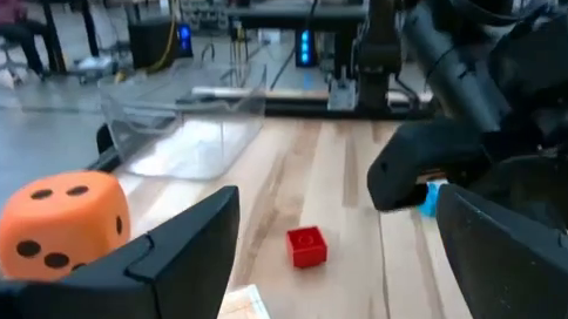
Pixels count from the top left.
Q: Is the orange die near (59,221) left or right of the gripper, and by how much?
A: 0.204 meters to the left
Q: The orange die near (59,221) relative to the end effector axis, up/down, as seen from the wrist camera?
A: 0.109 meters down
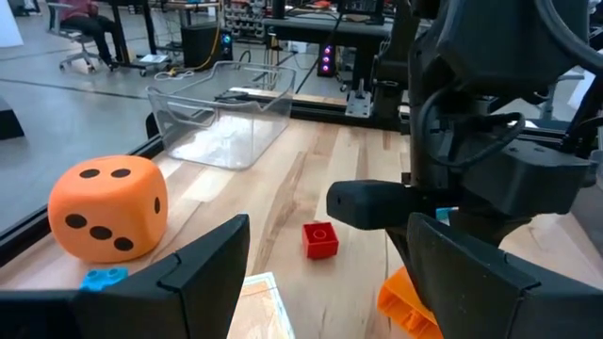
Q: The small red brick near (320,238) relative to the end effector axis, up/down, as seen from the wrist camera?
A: 0.114 meters down
